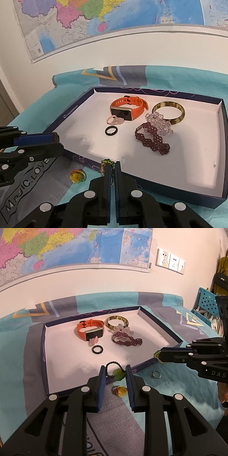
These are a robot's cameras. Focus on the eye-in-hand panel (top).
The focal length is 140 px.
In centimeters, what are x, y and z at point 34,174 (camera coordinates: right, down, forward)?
(-13.9, 10.2, 20.0)

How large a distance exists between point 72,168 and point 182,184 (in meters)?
0.160

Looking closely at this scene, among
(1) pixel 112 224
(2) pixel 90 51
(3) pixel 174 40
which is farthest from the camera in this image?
(2) pixel 90 51

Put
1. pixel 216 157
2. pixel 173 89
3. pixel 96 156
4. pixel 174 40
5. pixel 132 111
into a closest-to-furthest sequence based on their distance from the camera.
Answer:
pixel 216 157 < pixel 96 156 < pixel 132 111 < pixel 174 40 < pixel 173 89

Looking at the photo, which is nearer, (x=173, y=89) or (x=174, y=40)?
(x=174, y=40)

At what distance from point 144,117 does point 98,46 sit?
29.2 cm

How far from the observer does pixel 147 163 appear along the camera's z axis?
173mm

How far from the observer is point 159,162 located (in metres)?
0.170

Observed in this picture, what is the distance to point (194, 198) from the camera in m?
0.103

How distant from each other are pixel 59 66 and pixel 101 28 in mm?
284

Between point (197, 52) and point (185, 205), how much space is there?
332mm

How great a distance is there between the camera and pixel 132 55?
1.222 feet

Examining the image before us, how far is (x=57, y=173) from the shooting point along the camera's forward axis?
19.5cm

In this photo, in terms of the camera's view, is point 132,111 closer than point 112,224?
No

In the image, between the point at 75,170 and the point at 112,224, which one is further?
the point at 75,170

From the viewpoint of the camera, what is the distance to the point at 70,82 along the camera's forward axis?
538 millimetres

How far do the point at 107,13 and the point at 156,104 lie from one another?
29.2 cm

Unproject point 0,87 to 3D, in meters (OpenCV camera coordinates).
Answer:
(-1.084, -0.303, 1.019)

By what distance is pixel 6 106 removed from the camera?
1.097 m

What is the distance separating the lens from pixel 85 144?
232 mm

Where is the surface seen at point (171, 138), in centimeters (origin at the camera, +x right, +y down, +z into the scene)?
(8.7, 3.6, 19.7)

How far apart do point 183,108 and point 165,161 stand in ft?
0.366

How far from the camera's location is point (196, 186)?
0.127 m
